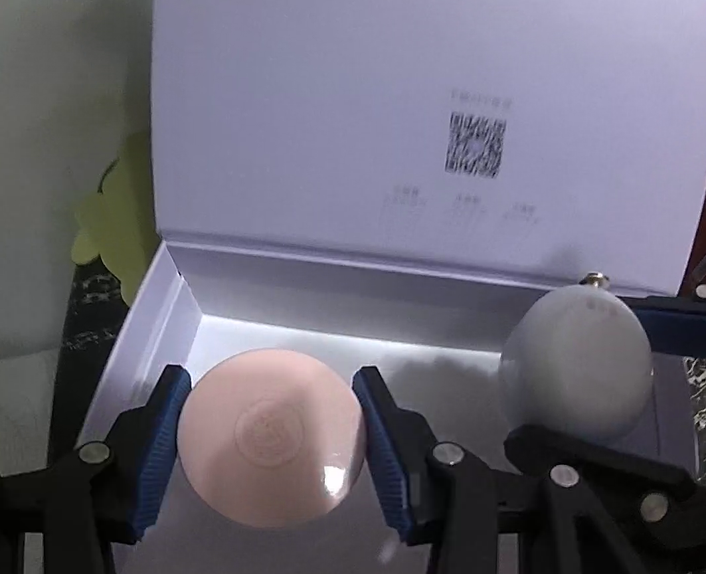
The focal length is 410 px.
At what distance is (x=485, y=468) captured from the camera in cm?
7.9

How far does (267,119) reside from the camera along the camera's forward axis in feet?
0.408

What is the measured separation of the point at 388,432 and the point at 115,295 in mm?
176

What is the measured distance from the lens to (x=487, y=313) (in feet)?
0.528

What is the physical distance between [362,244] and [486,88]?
6.8cm

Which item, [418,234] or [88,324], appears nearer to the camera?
[418,234]

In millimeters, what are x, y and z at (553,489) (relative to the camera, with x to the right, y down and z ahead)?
(44, 42, 71)

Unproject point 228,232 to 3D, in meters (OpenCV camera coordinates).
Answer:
(-0.045, -0.020, 0.143)

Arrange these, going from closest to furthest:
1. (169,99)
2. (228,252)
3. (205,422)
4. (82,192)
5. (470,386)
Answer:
1. (205,422)
2. (169,99)
3. (228,252)
4. (470,386)
5. (82,192)

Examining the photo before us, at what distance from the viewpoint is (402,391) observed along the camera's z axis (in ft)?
0.577

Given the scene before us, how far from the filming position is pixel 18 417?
1.291 feet

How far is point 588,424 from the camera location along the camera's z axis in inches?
3.51

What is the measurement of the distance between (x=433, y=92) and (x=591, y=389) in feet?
0.322

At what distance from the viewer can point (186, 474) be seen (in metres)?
0.090

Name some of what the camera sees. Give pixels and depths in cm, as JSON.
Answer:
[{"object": "pink ball", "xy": [271, 438], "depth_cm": 9.8}, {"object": "open white box", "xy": [153, 331], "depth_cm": 14.3}, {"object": "raised lid", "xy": [419, 39], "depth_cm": 11.0}]

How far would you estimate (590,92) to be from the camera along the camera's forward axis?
0.112m

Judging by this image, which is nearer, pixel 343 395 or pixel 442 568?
pixel 442 568

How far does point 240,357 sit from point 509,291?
0.100 meters
